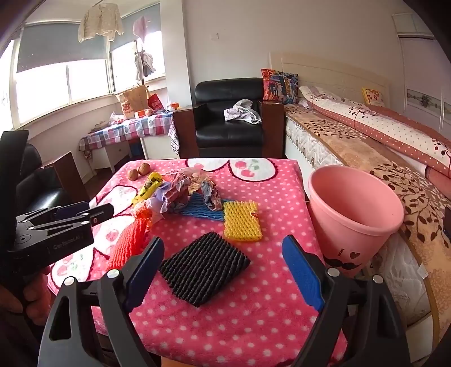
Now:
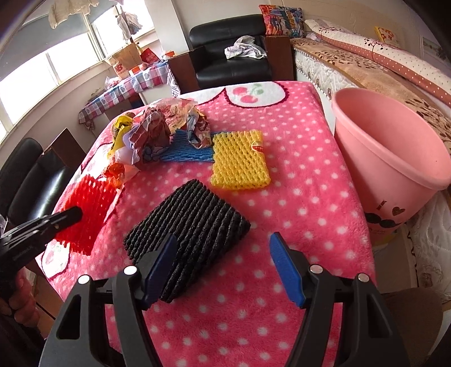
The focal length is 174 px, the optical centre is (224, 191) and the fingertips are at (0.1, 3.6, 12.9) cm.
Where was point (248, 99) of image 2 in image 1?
[247, 173]
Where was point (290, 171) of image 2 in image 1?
[274, 231]
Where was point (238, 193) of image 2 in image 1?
[240, 243]
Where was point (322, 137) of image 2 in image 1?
[298, 208]
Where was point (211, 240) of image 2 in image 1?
[227, 268]
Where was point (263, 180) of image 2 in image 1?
[258, 235]
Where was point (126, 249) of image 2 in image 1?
[161, 272]
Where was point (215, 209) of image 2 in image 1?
[229, 250]
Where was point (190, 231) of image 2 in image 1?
[213, 262]
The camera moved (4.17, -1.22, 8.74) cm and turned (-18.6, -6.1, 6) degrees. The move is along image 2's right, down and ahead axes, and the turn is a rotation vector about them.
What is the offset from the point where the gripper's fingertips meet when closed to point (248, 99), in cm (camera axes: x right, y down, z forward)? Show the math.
Match in image 1: (247, 173)
Lens distortion: too large to triangulate
Depth by eye ≈ 28.3 cm
Right of the camera ≈ 4.5 cm
Down from the camera ≈ -16.8 cm
From the fingertips = (right, down, depth) - fingertips = (4.5, -16.8, 28.3) - (0.1, 3.6, 12.9) = (4.4, -20.4, 15.4) cm
Would the fingertips close on that exact spot? no
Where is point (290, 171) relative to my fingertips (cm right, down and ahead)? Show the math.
Match in image 1: (274, 231)
Lens distortion: small
Without the rotation = (274, 231) rotated by (18.6, 6.1, -6) degrees = (295, 168)
Disparity in x = 295 - 290 = 5 px, too small to triangulate
Depth by eye ≈ 16.6 cm
Right of the camera ≈ 6.7 cm
Down from the camera ≈ -2.0 cm
From the fingertips = (right, down, depth) - fingertips = (6.7, -2.0, 16.6) - (0.1, 3.6, 12.9) = (6.6, -5.6, 3.7) cm
Would the fingertips close on that exact spot? no
